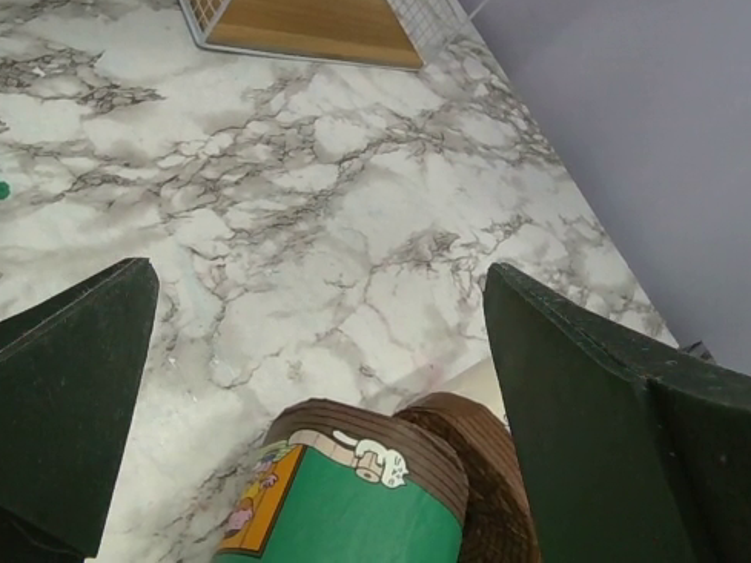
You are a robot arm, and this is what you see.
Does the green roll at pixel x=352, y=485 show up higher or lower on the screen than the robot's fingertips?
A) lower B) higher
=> A) lower
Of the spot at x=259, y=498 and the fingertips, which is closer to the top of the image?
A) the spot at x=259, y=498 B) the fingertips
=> B) the fingertips
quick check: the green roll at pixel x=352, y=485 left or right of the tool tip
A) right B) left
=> A) right
